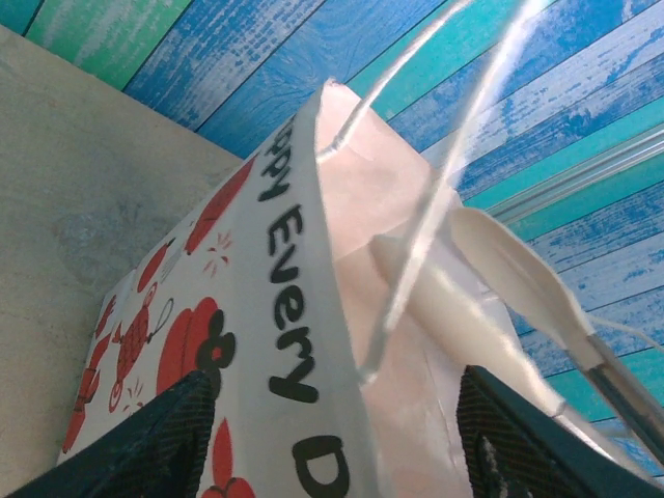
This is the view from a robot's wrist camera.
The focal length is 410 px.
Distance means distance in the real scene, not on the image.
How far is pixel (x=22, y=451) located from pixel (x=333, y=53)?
~459 millimetres.
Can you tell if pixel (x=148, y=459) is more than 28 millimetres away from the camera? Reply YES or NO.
YES.
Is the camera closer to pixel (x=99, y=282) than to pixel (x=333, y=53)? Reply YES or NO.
YES.
